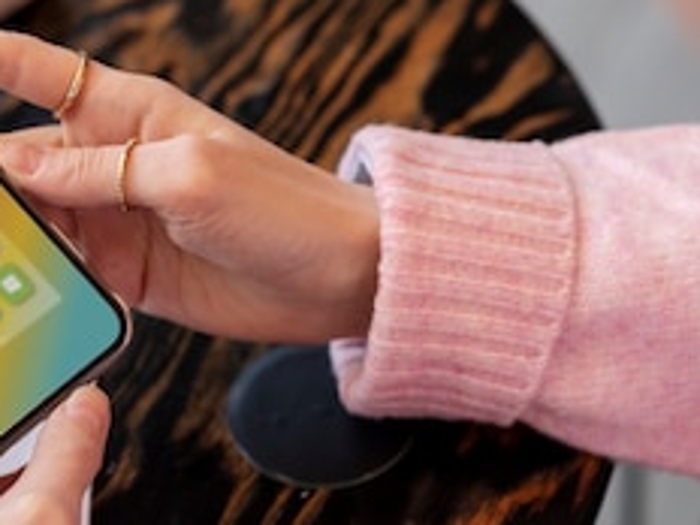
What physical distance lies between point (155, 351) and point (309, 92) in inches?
6.9

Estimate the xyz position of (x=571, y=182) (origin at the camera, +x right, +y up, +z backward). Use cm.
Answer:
(9, 3, -84)

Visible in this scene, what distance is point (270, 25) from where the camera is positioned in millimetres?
1026

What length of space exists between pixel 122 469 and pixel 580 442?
19 cm

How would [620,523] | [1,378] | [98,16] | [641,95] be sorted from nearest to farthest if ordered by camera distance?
1. [1,378]
2. [98,16]
3. [620,523]
4. [641,95]

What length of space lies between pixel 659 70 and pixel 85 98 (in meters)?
1.11

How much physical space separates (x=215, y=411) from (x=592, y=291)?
6.9 inches

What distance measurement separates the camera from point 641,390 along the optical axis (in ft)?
2.70

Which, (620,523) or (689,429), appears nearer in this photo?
(689,429)

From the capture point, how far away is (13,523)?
696 millimetres

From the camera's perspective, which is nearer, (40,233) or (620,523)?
(40,233)

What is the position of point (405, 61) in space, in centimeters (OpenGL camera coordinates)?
(3, 10, -101)

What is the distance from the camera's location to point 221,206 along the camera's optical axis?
31.4 inches

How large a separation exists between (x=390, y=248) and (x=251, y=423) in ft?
0.37

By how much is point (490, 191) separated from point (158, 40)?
258mm

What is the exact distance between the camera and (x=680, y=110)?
72.4 inches

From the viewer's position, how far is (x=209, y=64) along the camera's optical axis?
100cm

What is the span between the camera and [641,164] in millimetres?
856

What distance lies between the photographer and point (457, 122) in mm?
977

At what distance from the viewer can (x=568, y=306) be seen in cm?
81

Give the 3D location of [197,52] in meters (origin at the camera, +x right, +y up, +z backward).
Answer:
(-0.08, 0.11, -1.01)

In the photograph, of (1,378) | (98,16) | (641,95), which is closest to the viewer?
(1,378)

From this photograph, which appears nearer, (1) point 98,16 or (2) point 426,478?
(2) point 426,478
